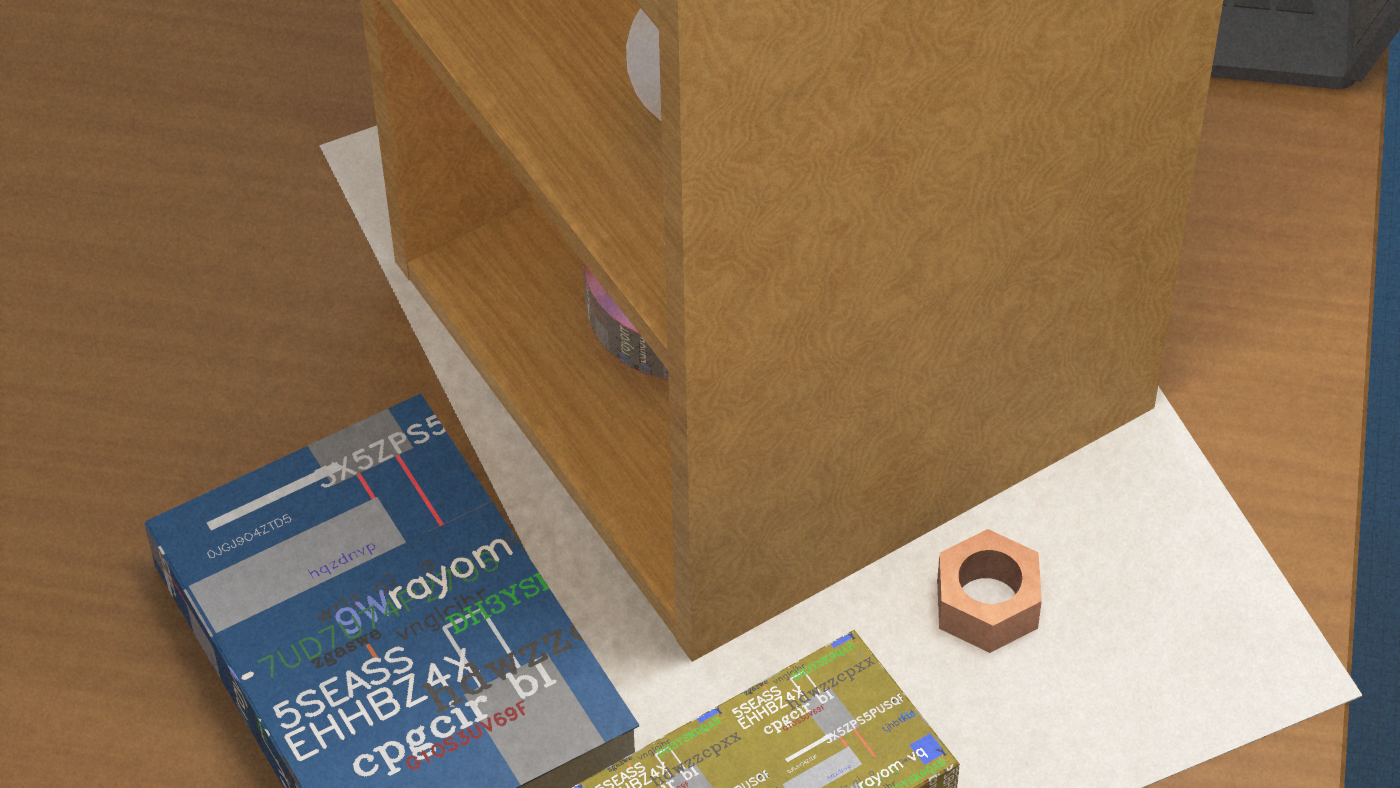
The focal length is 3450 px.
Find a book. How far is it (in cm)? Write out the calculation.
Pixel: (387, 620)
Opposite edges: (245, 721), (528, 556)
Size in pixels = √((528 − 245)² + (721 − 556)²) = 328 px
Real size ≈ 12.5 cm
Distance = focal length × real size / size in pixels = 3450 × 12.5 / 328 = 131.5 cm
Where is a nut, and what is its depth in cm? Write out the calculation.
Pixel: (990, 564)
Opposite edges: (986, 529), (992, 651)
Size in pixels = √((992 − 986)² + (651 − 529)²) = 122 px
Real size ≈ 4.8 cm
Distance = focal length × real size / size in pixels = 3450 × 4.8 / 122 = 135.7 cm
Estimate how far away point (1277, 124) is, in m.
1.491
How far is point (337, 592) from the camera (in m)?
1.316
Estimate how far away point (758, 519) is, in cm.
128.2
